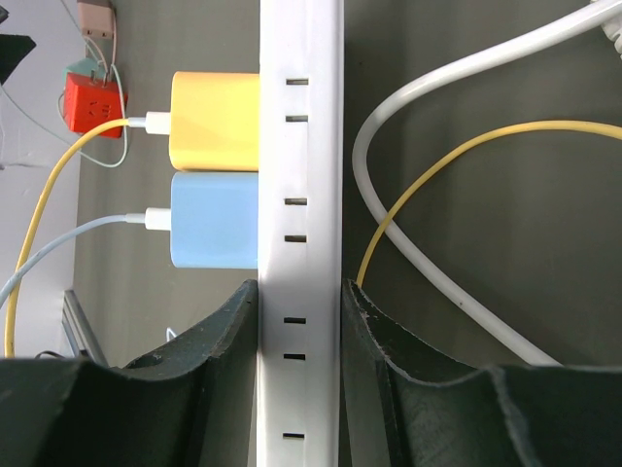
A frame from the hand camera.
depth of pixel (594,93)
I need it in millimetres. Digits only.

123

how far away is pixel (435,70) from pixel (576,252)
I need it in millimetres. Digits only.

87

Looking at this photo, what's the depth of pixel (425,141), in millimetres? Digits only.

168

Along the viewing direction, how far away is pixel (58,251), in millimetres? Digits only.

778

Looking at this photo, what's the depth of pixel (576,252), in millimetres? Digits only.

126

